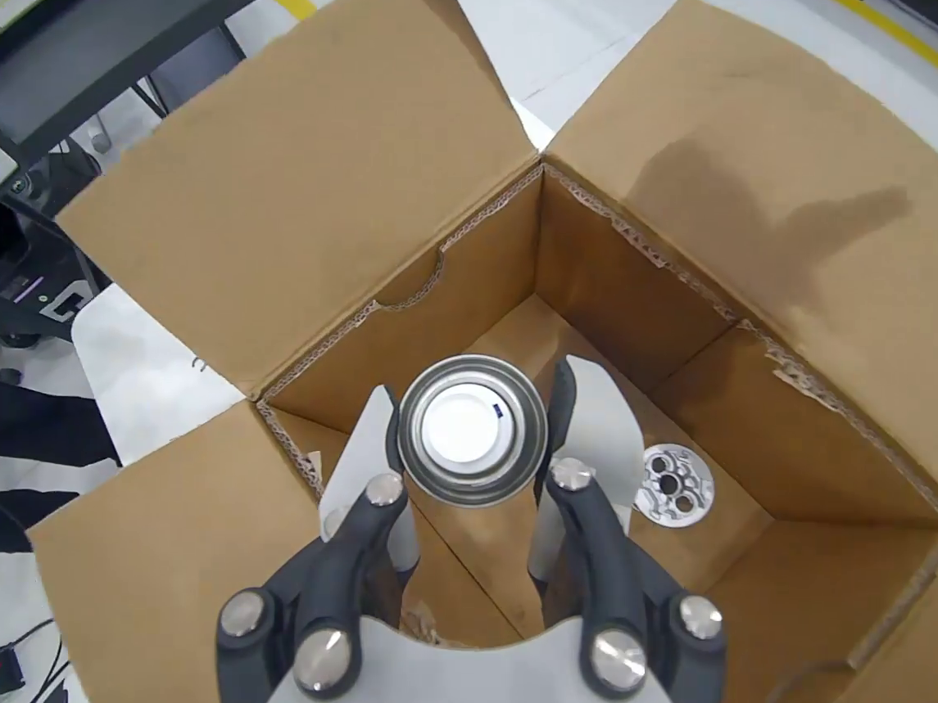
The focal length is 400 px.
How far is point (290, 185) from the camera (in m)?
0.195
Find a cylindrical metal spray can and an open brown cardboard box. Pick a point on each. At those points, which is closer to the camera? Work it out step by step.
Cylindrical metal spray can: pixel (472, 430), depth ≈ 10.3 cm
Open brown cardboard box: pixel (303, 184), depth ≈ 19.7 cm
Depths: 10.3 < 19.7
Closer: cylindrical metal spray can
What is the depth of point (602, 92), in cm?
23.0
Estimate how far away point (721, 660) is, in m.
0.062
